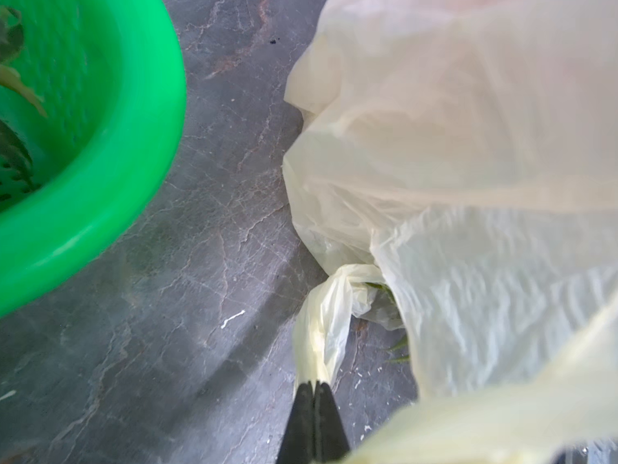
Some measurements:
Ranking point [173, 126] and point [160, 291] by distance from the camera, which comes out farther?
point [160, 291]
What's the range from the camera to point [122, 24], in centimetres?
7.8 centimetres
I'd like the distance from the camera to point [278, 329]. In centimetres, please.
16.6 centimetres
What's the depth of point [261, 292] in this frame, in centimetres?
16.9 centimetres
How far does the camera sit from point [85, 39], in centimetres?
8.7 centimetres
How far is point [22, 452] from where the picture was taken, in centimetres?
10.5 centimetres
What distance separates point [261, 292] from point [85, 39], in centimetres?
12.9 centimetres
